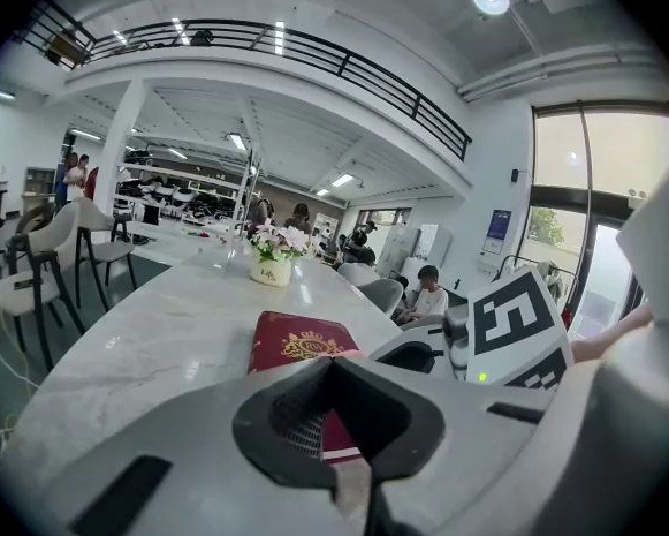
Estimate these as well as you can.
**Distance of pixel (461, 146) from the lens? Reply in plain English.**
In camera coordinates, pixel (461, 146) has a depth of 2561 millimetres.

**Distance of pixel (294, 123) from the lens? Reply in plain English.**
In camera coordinates, pixel (294, 123) has a depth of 2549 millimetres.

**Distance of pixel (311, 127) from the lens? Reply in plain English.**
In camera coordinates, pixel (311, 127) has a depth of 2579 millimetres.

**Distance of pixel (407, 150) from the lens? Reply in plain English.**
In camera coordinates, pixel (407, 150) has a depth of 2099 millimetres.

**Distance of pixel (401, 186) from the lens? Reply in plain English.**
In camera coordinates, pixel (401, 186) has a depth of 3903 millimetres.

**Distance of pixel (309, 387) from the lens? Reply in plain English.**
In camera coordinates, pixel (309, 387) has a depth of 77 millimetres.

